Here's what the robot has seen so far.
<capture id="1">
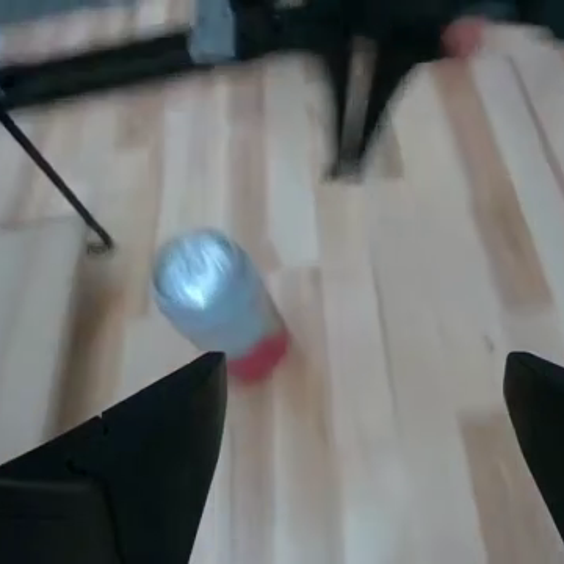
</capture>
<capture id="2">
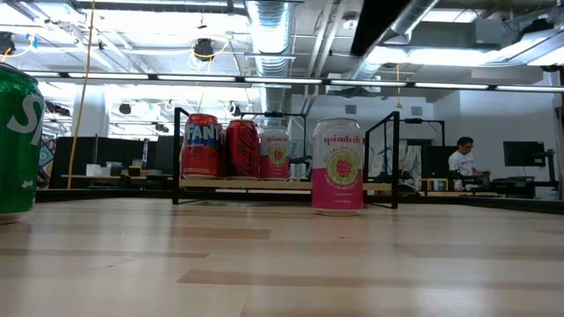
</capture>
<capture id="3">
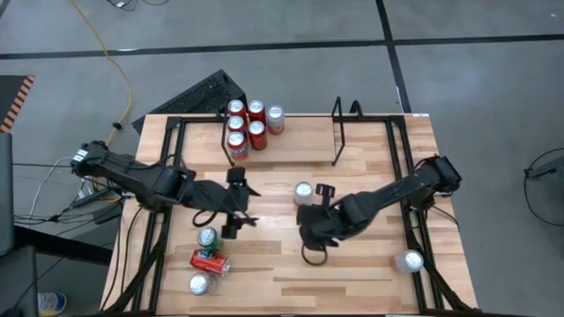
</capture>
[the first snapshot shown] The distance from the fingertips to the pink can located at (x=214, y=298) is 21 cm.
